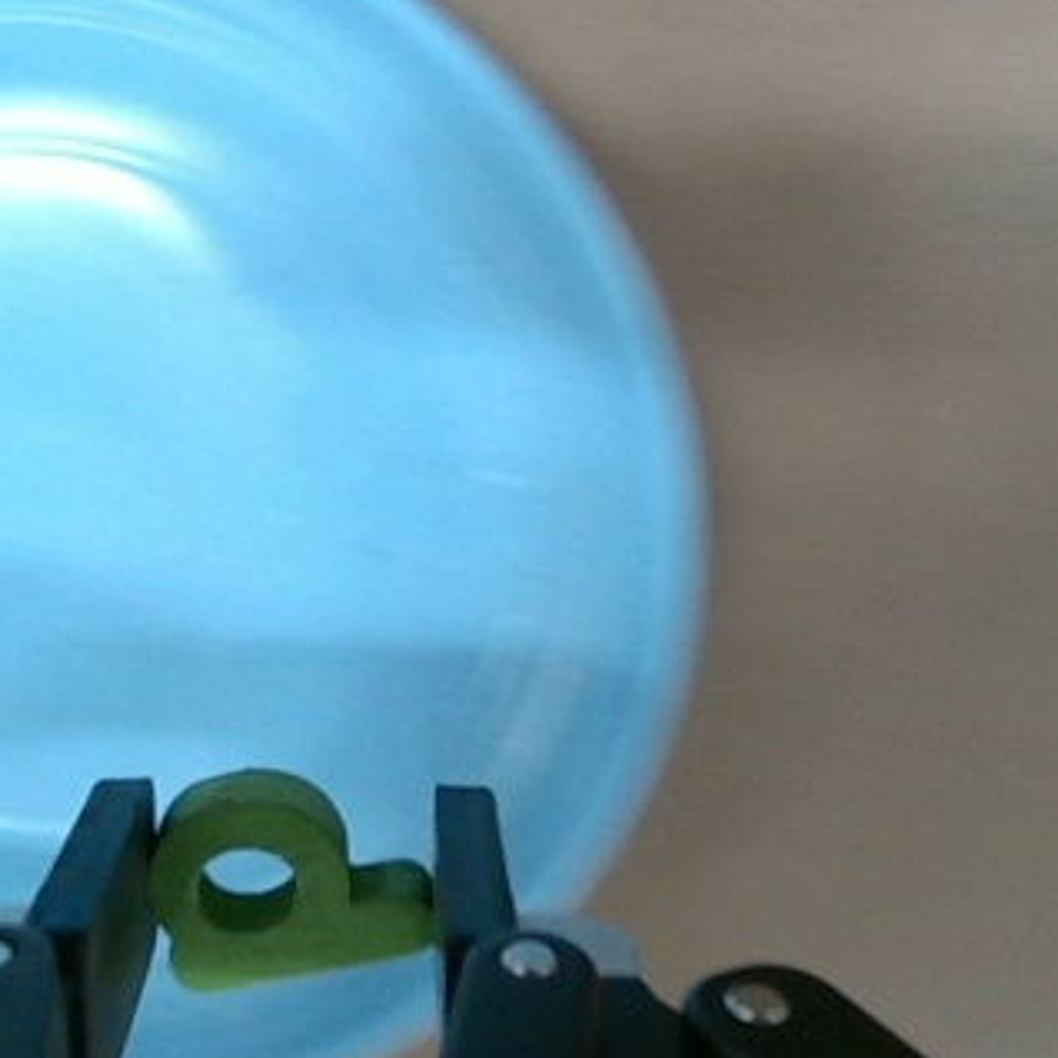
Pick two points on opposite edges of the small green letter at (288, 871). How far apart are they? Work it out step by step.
True size: about 2.4 cm
Opposite edges: (270, 769), (308, 975)
Apparent size = sqrt((308 - 270)^2 + (975 - 769)^2) = 209 px
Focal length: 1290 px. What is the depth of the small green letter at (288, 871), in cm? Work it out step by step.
Depth = focal length * true size / apparent size = 1290 * 2.4 / 209 = 14.8 cm
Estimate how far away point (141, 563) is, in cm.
21.1
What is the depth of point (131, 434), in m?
0.206
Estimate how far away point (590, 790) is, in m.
0.199
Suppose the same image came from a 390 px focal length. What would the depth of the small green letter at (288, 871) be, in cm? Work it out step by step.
Depth = focal length * true size / apparent size = 390 * 2.4 / 209 = 4.5 cm
